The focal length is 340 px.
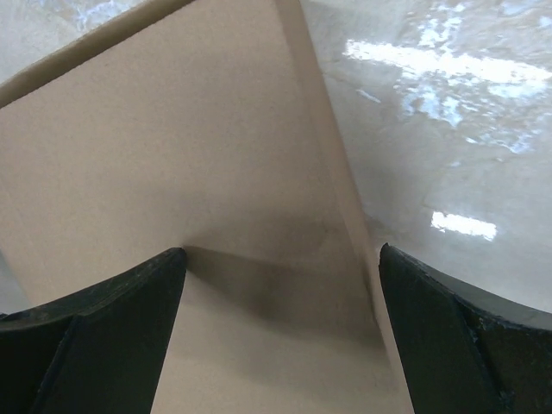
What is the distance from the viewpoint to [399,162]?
0.175 meters

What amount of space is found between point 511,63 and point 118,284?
181 mm

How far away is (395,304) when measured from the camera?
128 millimetres

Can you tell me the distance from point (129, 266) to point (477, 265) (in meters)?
0.177

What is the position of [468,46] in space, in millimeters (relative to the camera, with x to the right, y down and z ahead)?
(84, -75, 152)

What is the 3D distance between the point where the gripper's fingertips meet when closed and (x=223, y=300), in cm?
3.2

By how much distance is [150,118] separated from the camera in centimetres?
13.4

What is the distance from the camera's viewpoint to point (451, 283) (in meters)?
0.098

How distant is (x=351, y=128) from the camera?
17.6 centimetres

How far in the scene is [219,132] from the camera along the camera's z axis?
12.8 centimetres

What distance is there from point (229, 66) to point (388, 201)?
109 millimetres

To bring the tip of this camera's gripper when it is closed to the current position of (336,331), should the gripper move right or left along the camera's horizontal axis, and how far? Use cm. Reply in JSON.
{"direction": "right", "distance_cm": 2.4}

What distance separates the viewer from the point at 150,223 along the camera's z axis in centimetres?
14.8

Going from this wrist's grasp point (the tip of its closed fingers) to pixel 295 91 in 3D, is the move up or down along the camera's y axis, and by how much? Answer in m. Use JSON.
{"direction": "up", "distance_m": 0.059}

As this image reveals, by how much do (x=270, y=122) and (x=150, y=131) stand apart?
0.051 meters

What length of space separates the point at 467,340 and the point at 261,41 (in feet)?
0.350

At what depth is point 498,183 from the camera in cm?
16.6

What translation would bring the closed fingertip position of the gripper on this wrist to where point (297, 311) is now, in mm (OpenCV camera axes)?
(7, 24, -8)

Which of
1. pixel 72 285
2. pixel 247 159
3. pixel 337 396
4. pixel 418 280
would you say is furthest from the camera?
pixel 72 285

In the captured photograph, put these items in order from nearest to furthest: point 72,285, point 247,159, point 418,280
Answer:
point 418,280
point 247,159
point 72,285

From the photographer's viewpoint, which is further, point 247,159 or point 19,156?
point 19,156

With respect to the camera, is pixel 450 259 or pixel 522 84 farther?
pixel 450 259

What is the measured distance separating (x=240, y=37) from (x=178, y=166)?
0.054m

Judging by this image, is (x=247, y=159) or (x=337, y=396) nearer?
(x=247, y=159)

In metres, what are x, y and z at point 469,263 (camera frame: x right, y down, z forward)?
(0.100, 0.028, 0.181)

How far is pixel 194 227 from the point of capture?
14.3 cm

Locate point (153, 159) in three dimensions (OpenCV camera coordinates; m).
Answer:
(-0.053, -0.022, 0.139)
